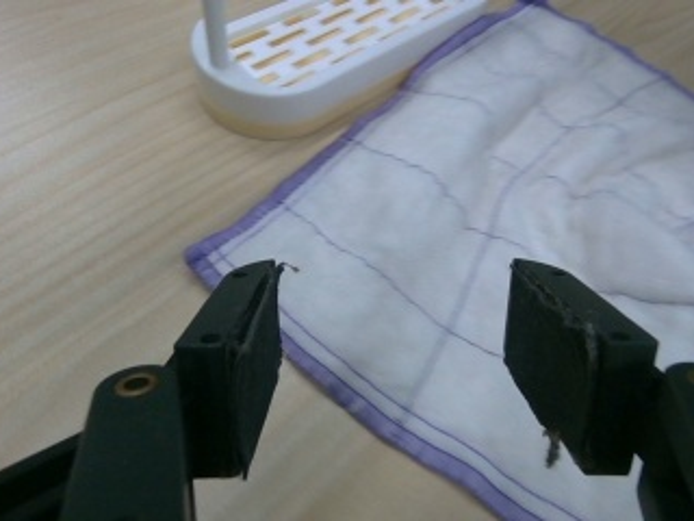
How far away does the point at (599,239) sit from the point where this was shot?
The point at (599,239) sits about 197mm away.
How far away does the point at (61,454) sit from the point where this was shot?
The point at (61,454) sits about 64mm away.
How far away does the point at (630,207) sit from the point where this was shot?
The point at (630,207) sits about 208mm away.
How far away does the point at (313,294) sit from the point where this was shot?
The point at (313,294) sits about 171mm away.
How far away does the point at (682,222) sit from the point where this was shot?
The point at (682,222) sits about 208mm away.
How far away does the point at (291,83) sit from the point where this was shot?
The point at (291,83) sits about 208mm away.
